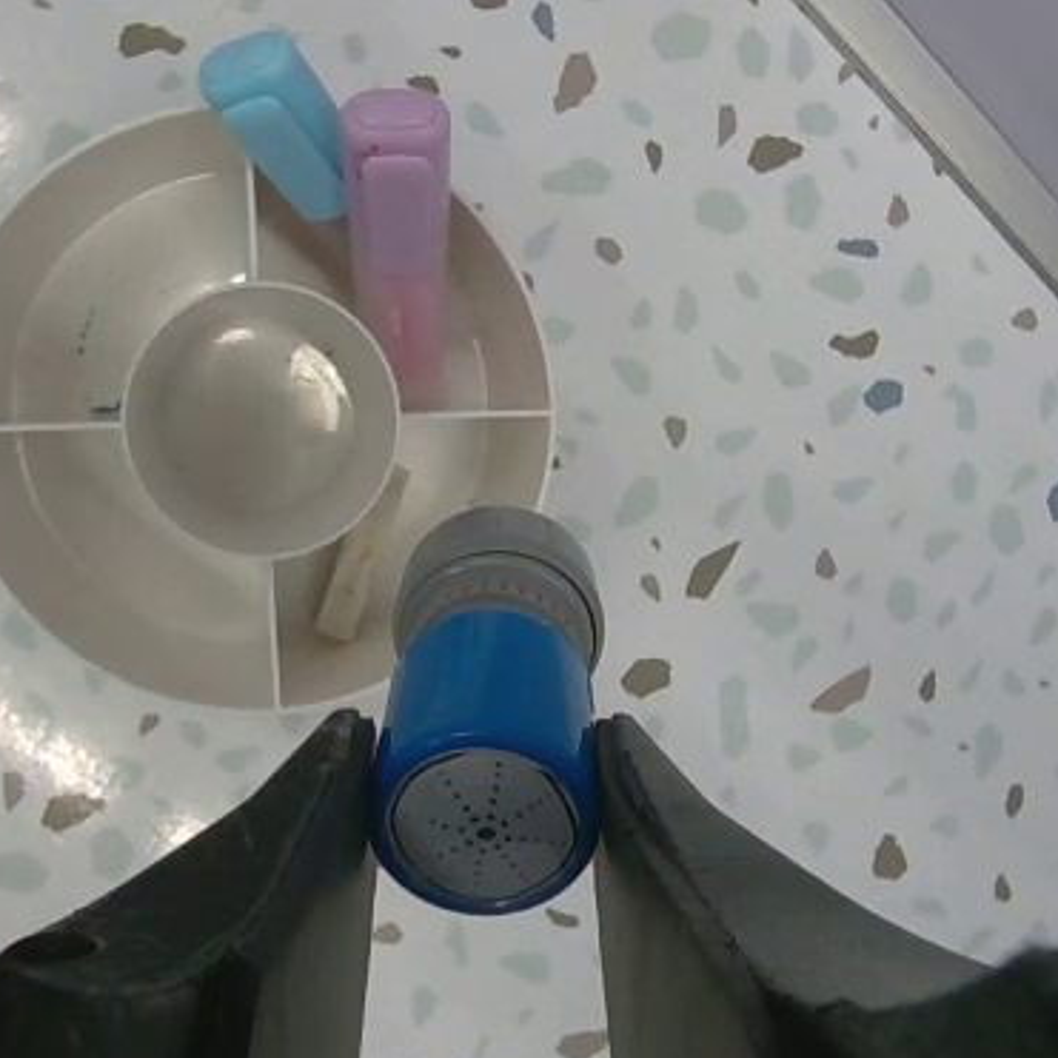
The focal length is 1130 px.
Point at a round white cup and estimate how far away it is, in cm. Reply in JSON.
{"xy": [260, 397], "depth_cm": 32.9}
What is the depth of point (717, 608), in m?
0.41
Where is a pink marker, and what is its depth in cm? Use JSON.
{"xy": [394, 126], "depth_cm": 23.3}
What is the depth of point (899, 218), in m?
0.40
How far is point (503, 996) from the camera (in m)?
0.41
